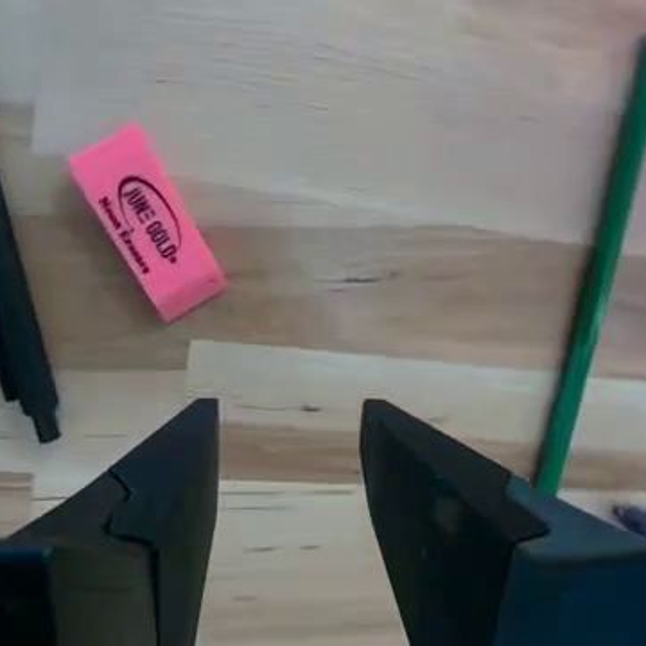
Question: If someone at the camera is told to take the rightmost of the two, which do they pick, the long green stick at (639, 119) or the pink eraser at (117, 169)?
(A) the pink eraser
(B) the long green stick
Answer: B

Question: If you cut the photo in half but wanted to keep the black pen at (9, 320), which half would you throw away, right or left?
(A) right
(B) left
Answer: A

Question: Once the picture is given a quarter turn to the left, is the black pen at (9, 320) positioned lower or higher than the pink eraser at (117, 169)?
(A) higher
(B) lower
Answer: B

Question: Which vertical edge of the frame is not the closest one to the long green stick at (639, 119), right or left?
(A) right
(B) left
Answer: B

